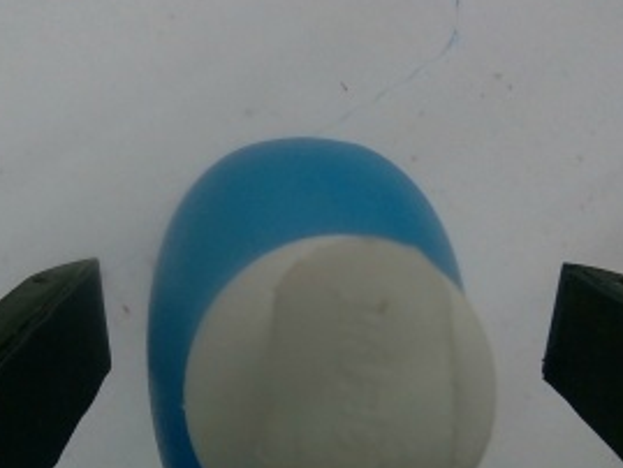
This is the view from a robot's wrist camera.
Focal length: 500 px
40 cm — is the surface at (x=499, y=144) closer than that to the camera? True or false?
True

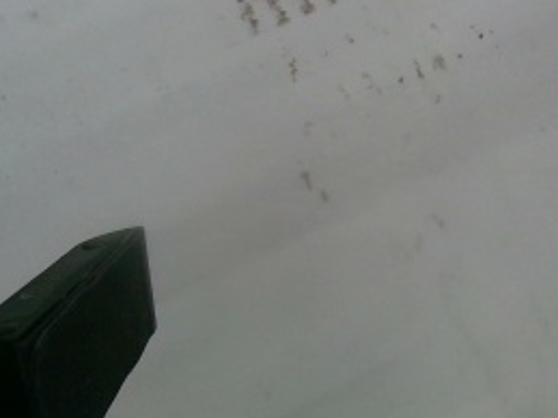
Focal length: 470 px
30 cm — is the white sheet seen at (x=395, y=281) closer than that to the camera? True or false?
True

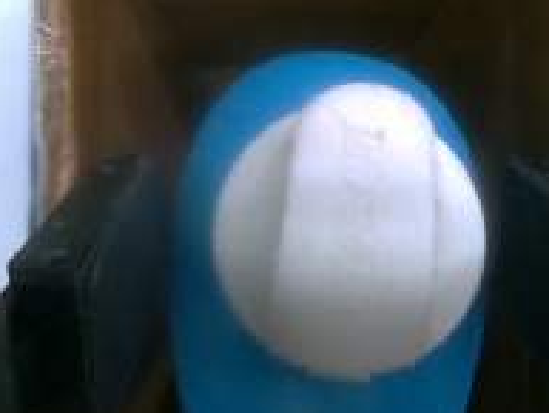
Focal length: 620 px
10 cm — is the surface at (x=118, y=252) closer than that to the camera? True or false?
True

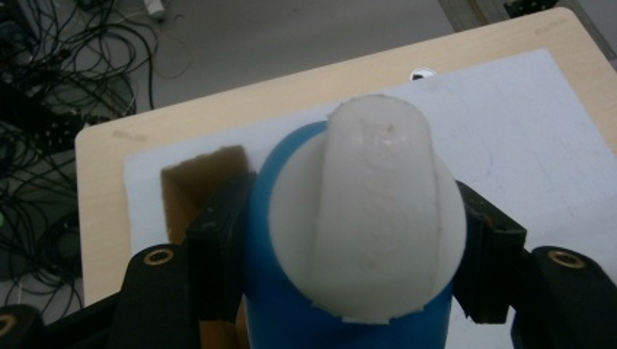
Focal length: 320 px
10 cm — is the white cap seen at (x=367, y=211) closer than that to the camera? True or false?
True

